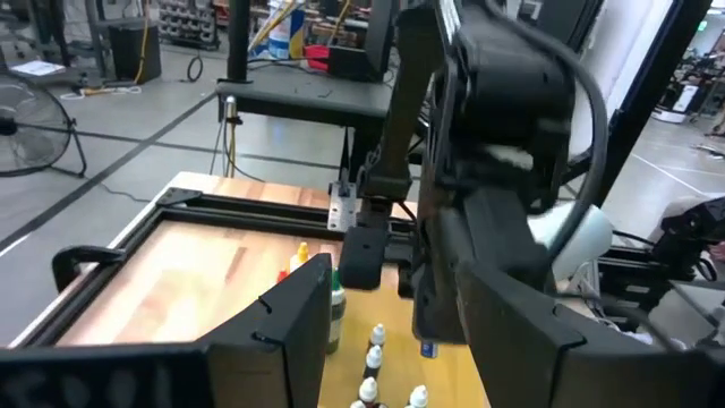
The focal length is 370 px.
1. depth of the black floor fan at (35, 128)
~208.4 cm
